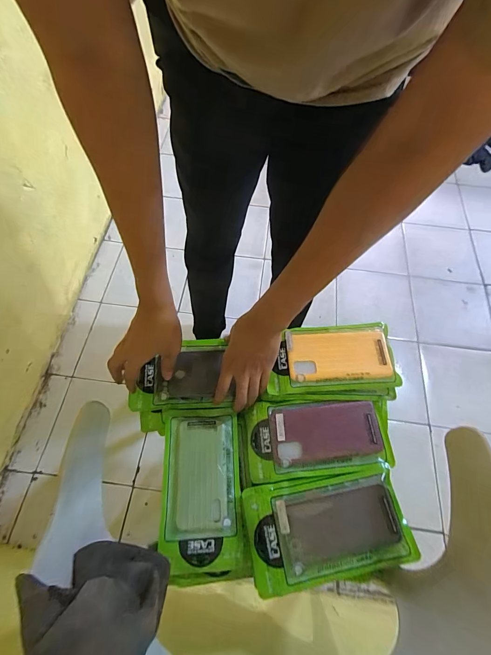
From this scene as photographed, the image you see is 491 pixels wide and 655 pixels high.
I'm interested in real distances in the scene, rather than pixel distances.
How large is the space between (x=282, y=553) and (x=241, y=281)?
980mm

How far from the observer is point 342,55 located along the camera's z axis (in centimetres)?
29.9

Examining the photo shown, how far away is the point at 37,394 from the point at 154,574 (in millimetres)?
881

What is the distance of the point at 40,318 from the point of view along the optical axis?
3.311 feet

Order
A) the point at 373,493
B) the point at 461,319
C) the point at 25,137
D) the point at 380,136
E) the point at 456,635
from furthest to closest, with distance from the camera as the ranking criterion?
1. the point at 461,319
2. the point at 25,137
3. the point at 373,493
4. the point at 456,635
5. the point at 380,136

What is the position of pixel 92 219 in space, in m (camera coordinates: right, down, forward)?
(-0.603, -0.427, 1.238)

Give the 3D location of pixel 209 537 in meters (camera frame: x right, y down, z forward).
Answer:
(-0.049, 0.286, 0.426)

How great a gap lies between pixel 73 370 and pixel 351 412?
0.959m

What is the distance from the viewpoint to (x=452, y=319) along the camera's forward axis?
47.01 inches

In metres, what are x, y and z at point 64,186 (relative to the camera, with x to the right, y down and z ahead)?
(-0.608, -0.473, 1.053)

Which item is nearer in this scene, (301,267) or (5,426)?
(301,267)

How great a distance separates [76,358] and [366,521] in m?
1.024

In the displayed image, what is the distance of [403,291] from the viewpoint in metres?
1.271

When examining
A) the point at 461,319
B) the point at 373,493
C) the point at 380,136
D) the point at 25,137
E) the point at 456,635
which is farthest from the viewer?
the point at 461,319

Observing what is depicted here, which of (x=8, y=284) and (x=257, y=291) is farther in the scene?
(x=257, y=291)

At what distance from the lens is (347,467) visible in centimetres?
45.1

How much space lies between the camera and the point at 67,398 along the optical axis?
1.042m

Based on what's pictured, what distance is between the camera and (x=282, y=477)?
1.474 feet

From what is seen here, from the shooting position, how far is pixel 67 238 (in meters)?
1.106

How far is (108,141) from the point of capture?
12.25 inches

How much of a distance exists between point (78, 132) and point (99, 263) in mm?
1060

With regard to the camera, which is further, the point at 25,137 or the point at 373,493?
the point at 25,137

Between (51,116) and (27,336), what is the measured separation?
0.669 meters
